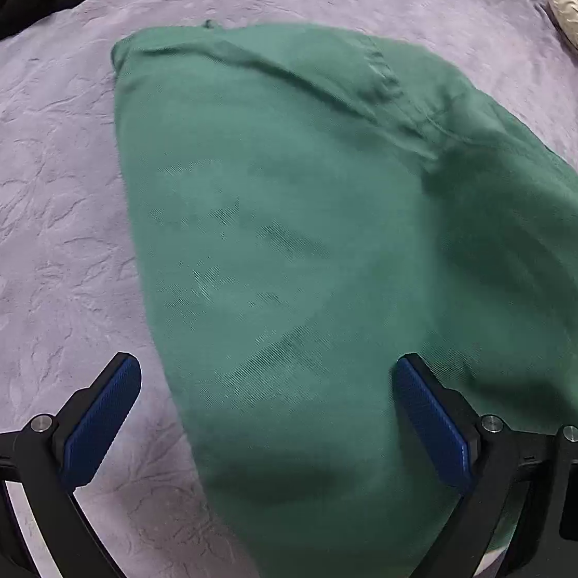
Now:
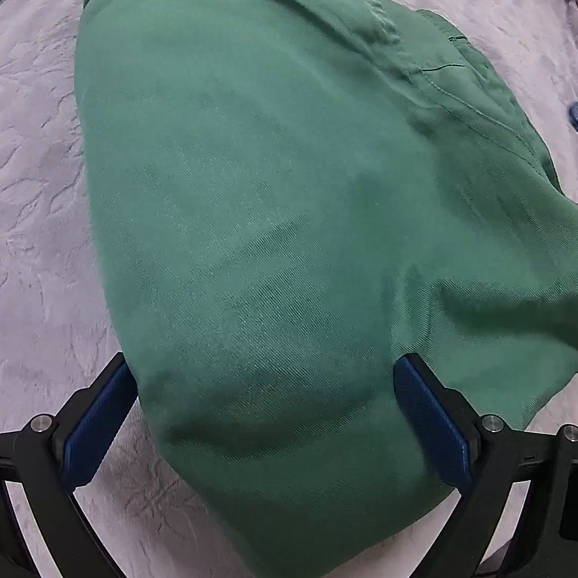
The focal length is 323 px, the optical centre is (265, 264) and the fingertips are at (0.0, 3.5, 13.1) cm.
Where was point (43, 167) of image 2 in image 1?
[111, 231]
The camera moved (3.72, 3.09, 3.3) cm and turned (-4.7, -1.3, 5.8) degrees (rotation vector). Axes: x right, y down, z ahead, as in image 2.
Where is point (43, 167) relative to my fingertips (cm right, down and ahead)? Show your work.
In image 1: (111, 231)
Lens distortion: too large to triangulate
Depth by eye ≈ 15.3 cm
Right of the camera ≈ -13.2 cm
Down from the camera ≈ -5.8 cm
Offset = (right, down, depth) - fingertips = (-13.2, -5.8, 15.3) - (0.0, 3.5, 13.1) = (-13.2, -9.3, 2.2) cm
Would the fingertips close on that exact spot? no
